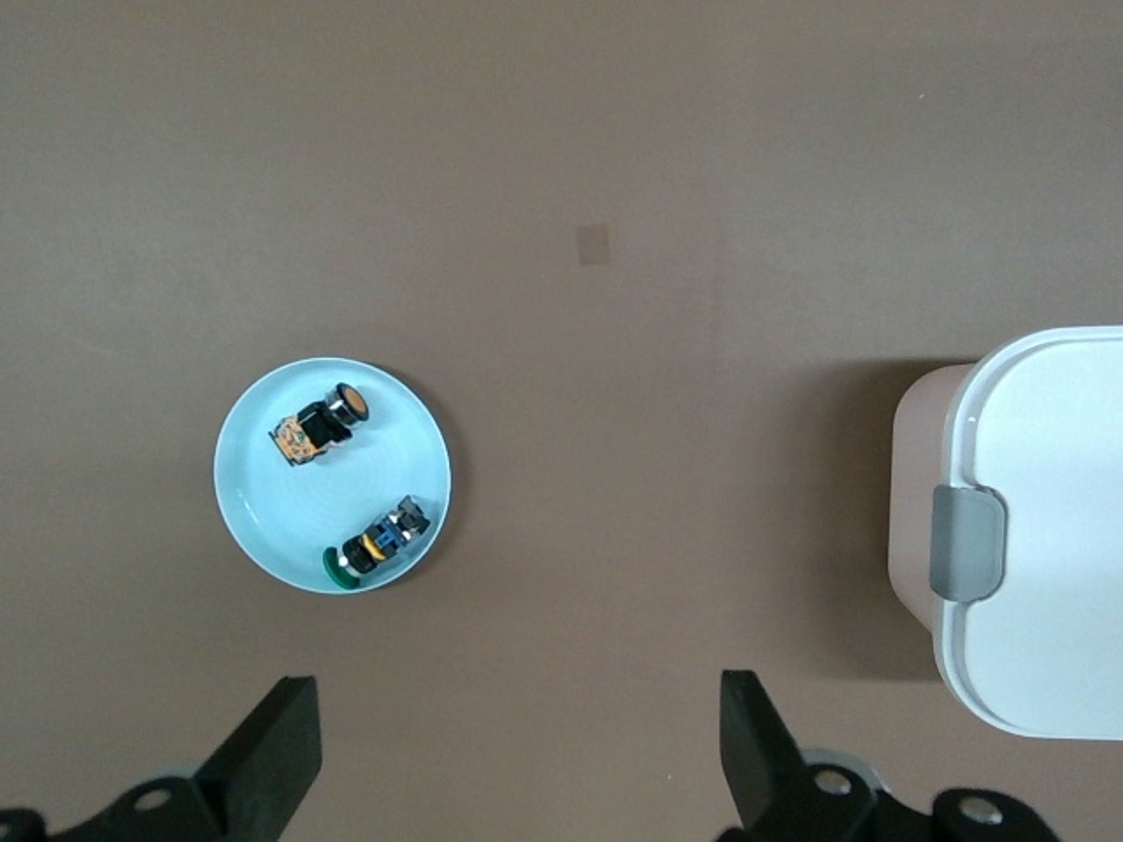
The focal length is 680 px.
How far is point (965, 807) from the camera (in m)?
0.10
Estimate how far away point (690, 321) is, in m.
0.52
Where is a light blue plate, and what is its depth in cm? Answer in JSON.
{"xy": [286, 509], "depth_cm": 54.2}
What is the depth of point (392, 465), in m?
0.54
